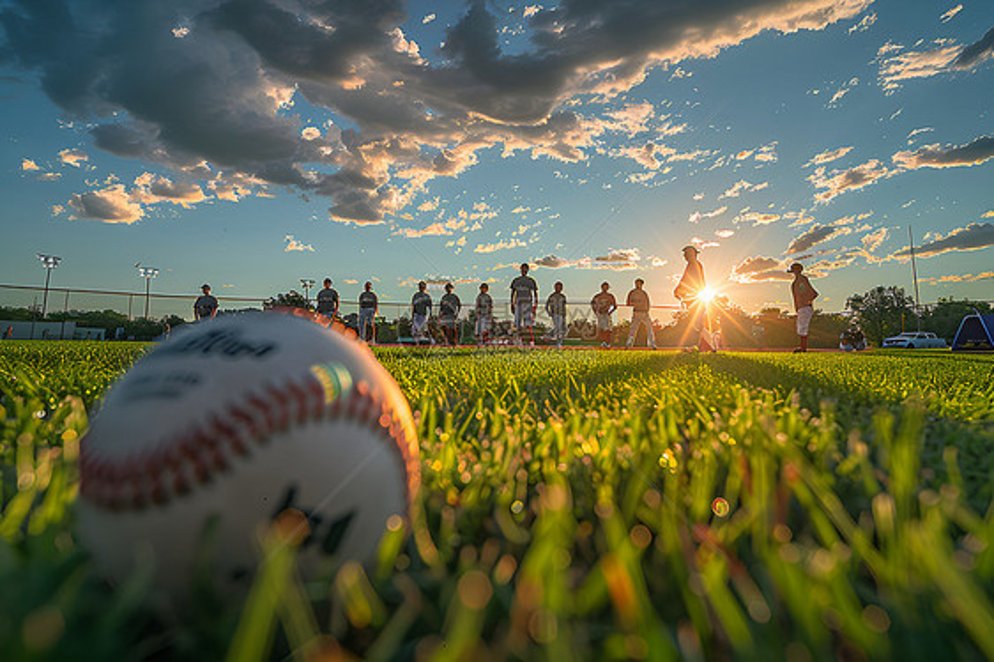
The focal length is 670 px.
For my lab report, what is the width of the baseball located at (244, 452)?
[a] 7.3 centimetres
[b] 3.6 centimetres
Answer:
a
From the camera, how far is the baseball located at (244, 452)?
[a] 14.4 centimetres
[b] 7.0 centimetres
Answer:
a
